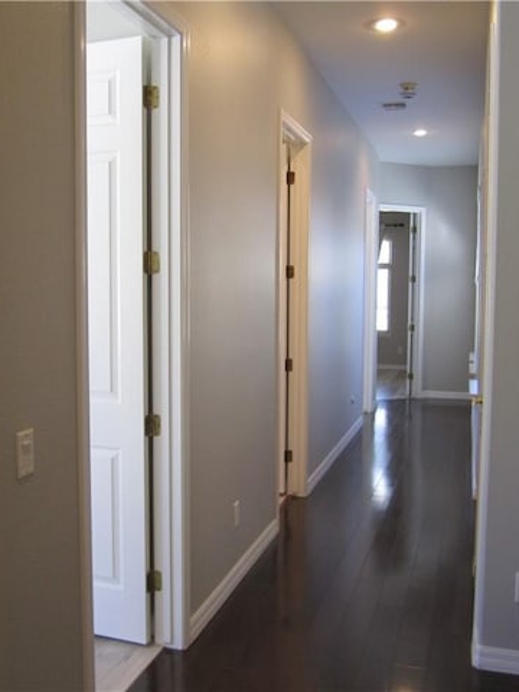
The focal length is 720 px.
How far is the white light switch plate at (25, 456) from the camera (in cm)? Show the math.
Edge pixels: (25, 429), (26, 478)
True size ≈ 12.1 cm
Apparent size = √((26 - 25)² + (478 - 429)²) = 49 px
Depth = focal length × true size / apparent size = 720 × 12.1 / 49 = 177.8 cm
